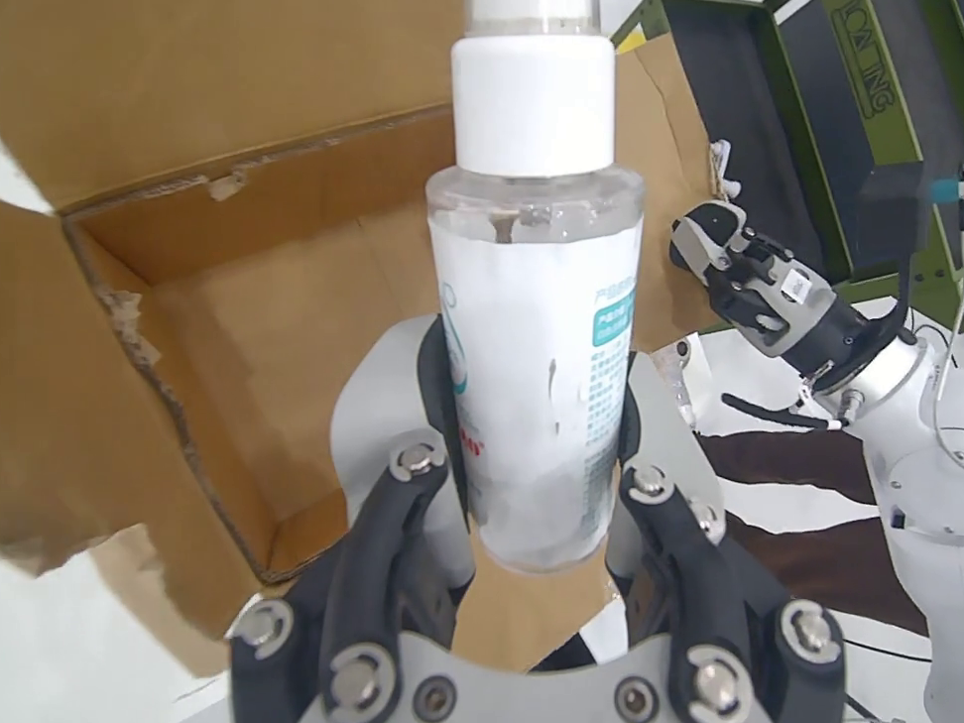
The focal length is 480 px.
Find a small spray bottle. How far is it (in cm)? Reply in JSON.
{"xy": [537, 217], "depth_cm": 7.7}
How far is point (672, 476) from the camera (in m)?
0.093
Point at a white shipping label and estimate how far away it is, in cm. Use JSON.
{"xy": [537, 322], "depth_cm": 8.7}
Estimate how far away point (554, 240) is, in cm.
7.8
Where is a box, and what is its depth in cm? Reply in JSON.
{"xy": [223, 89], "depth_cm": 24.2}
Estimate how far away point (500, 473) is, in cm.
10.8
